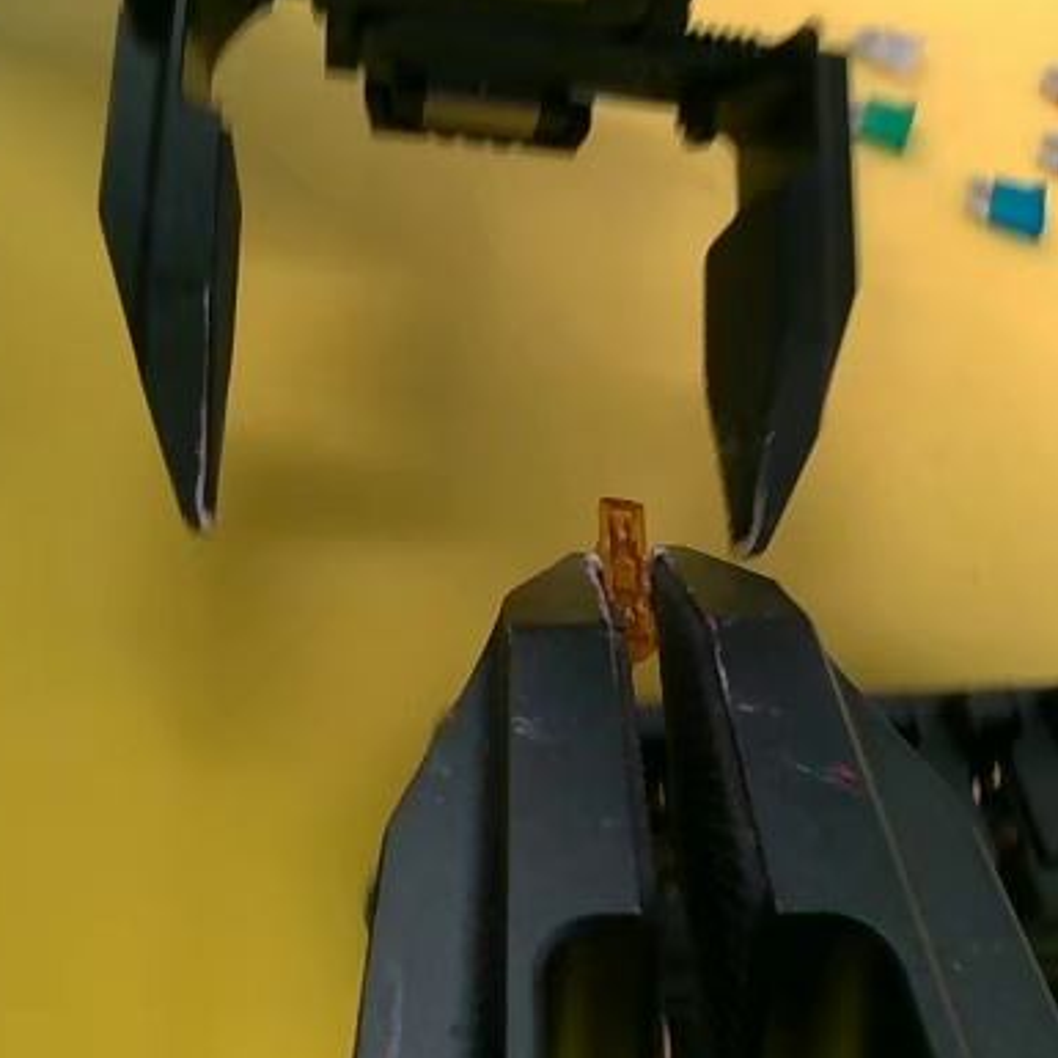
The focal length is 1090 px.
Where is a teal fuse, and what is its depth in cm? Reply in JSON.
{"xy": [1012, 207], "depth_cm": 26.4}
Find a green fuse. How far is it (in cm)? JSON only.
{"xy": [878, 119], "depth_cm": 27.8}
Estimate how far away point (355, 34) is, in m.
0.162
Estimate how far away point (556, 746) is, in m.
0.066
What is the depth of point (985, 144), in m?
0.292
